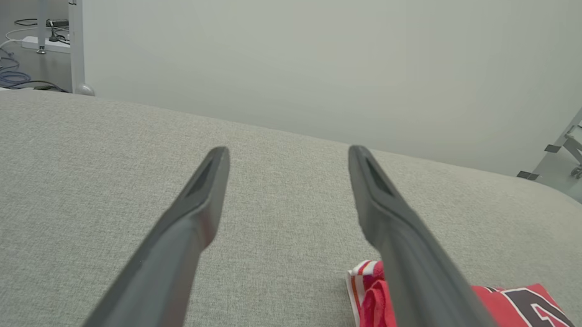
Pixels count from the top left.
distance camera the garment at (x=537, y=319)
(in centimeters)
26.6 centimeters

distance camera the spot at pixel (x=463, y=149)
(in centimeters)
79.5 centimeters

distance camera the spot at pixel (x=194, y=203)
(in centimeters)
7.9 centimeters

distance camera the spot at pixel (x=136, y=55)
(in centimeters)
63.8 centimeters

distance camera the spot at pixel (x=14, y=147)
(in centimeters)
29.6 centimeters

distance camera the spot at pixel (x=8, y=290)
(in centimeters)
19.3 centimeters

